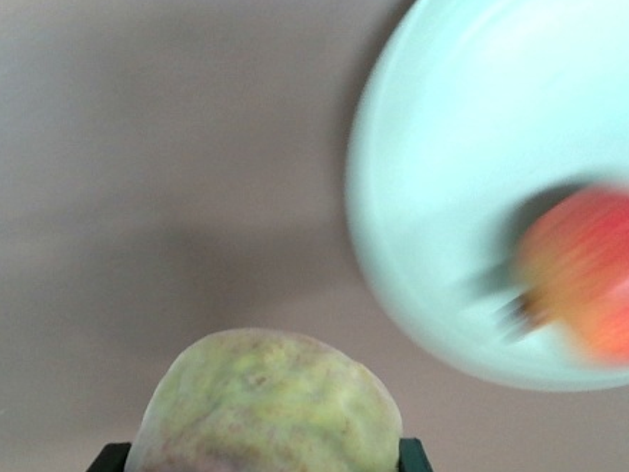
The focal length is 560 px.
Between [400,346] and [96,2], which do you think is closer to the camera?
[96,2]

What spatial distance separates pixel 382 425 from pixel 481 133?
0.534 ft

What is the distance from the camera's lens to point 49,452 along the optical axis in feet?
1.15

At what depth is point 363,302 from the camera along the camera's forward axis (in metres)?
0.30

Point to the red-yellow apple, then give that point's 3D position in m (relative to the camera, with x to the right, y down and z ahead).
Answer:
(616, 278), at (0.121, 0.017, 0.223)

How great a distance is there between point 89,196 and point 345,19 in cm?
15.2

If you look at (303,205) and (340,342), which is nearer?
(303,205)

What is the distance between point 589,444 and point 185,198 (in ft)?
0.92

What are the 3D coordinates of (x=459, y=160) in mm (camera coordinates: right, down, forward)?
(68, -35, 265)

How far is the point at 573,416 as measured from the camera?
1.068 feet

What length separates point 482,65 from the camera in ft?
0.81

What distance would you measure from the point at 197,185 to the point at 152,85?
0.169 feet

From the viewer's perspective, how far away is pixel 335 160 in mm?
269

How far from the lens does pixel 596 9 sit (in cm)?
23.9

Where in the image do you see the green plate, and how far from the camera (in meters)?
(466,128), 0.259 meters

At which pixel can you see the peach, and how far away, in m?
(262, 444), 0.129 m

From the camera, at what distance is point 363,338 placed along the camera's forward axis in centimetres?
30.9

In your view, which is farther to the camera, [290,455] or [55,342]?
[55,342]

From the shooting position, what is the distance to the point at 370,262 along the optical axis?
0.29m

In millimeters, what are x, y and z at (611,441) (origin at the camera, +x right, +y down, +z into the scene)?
(179, 124, 332)
